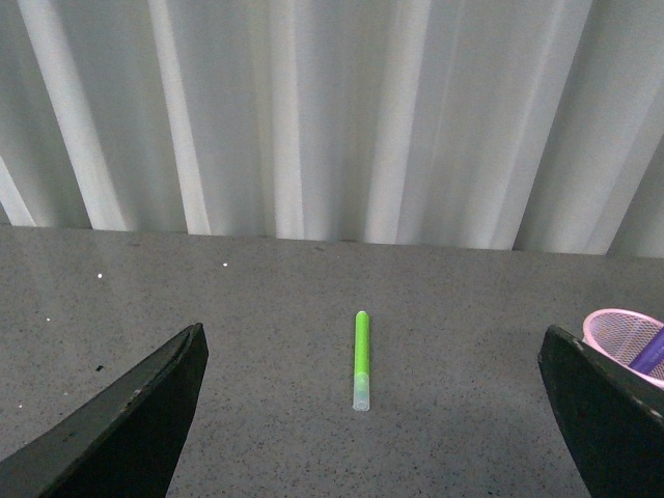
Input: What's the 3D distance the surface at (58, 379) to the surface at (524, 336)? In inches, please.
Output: 20.4 inches
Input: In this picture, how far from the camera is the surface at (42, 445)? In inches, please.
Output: 2.4 inches
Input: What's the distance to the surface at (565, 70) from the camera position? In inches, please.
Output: 20.7 inches
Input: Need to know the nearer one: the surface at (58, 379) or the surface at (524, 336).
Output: the surface at (58, 379)
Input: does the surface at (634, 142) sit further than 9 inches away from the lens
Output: yes
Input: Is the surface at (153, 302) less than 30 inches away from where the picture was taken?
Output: yes
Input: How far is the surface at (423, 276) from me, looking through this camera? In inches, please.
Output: 23.7 inches
